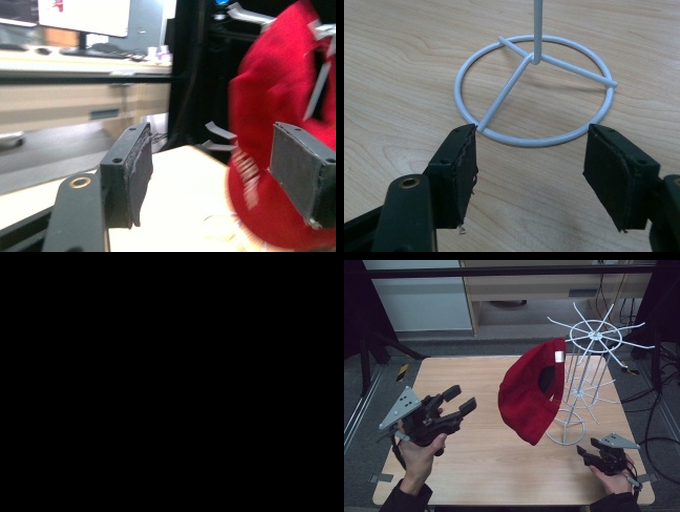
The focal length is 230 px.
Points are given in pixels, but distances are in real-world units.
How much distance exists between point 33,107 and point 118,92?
528 mm

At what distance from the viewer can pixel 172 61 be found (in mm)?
1515

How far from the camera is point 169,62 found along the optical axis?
1959 millimetres

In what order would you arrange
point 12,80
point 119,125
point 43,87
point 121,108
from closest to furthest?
point 12,80 → point 43,87 → point 121,108 → point 119,125

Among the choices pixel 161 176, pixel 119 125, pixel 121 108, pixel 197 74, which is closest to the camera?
pixel 161 176

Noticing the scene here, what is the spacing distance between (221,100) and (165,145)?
22.78 inches

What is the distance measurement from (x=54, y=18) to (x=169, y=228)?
164.5 cm

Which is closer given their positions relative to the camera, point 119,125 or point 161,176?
point 161,176

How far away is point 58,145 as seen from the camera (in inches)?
75.74

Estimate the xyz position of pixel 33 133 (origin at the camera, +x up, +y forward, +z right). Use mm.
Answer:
(-68, 2064, -1156)

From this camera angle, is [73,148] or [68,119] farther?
[73,148]

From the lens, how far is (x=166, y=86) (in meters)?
1.906

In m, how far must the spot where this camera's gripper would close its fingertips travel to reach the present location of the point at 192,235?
0.389

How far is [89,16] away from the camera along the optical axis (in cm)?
170.2

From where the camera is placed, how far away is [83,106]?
1.555 meters

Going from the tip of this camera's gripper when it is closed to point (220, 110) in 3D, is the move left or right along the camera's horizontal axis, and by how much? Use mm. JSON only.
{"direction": "right", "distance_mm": 348}

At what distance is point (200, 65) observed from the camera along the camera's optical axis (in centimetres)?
153.6

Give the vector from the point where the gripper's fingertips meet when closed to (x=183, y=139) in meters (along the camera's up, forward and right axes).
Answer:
(-0.091, 1.607, 0.098)

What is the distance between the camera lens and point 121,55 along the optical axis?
192.6 centimetres

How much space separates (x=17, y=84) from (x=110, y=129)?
1.131m

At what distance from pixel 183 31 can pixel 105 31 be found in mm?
687

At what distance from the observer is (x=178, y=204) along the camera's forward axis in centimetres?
52.3

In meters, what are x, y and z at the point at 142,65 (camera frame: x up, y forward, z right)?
(0.441, 1.686, -0.184)

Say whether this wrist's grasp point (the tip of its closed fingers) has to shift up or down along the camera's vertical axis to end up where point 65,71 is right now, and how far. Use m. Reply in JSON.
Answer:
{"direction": "up", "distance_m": 0.326}

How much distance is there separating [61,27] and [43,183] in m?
1.045

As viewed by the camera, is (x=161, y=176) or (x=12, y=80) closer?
(x=161, y=176)

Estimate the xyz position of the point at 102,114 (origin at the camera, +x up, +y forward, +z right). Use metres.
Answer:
(0.078, 1.656, -0.459)
